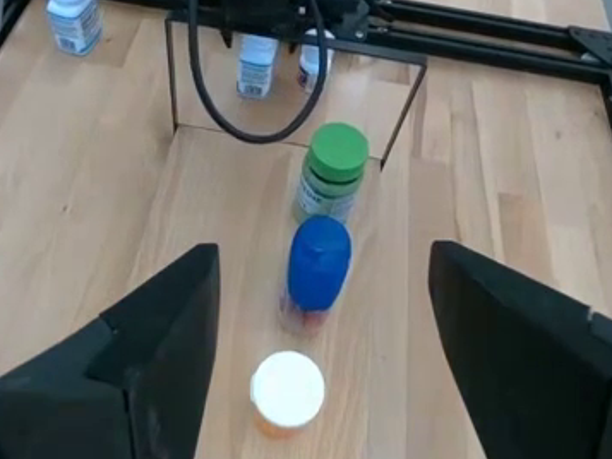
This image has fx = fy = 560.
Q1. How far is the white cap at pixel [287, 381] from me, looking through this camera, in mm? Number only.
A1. 347

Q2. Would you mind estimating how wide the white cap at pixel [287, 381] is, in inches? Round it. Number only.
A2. 2

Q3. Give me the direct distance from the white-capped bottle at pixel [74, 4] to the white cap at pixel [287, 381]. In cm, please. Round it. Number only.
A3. 45

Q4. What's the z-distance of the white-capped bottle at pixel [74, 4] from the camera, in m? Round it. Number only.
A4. 0.59

